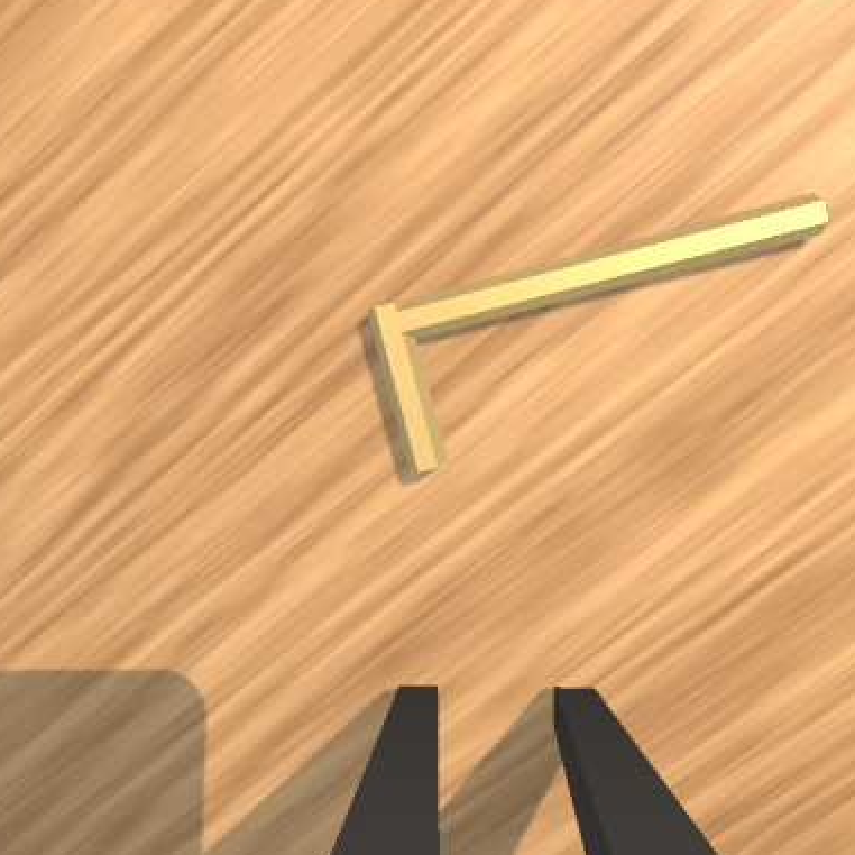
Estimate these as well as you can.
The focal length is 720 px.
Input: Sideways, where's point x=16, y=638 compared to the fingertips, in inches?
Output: Left: 3.0 inches
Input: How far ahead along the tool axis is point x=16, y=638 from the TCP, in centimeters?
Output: 0.6 centimeters
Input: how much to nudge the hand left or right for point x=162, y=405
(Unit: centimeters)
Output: Left: 5.1 centimeters
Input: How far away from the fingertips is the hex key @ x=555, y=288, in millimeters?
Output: 64 millimeters
